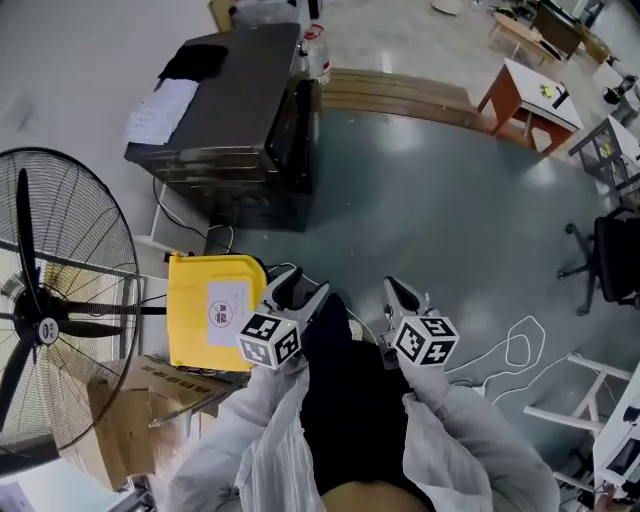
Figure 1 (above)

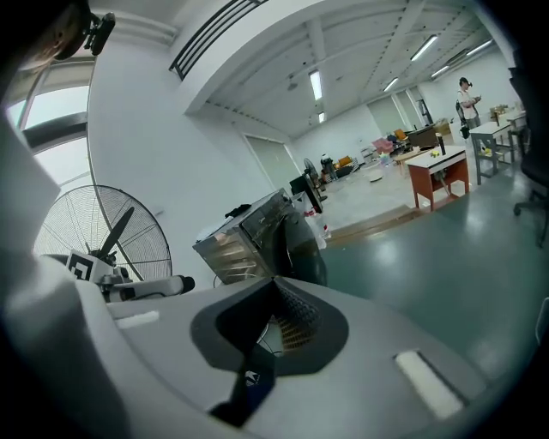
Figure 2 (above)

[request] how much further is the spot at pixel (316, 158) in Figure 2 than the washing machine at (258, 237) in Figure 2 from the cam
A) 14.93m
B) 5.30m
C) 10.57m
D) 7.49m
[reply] B
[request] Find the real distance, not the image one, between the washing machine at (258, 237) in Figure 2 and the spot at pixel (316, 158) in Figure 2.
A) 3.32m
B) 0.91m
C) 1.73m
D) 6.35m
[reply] D
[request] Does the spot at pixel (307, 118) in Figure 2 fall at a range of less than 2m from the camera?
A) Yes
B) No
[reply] B
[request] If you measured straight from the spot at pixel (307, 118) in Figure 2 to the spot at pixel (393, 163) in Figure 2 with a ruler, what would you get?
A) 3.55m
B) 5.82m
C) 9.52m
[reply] A
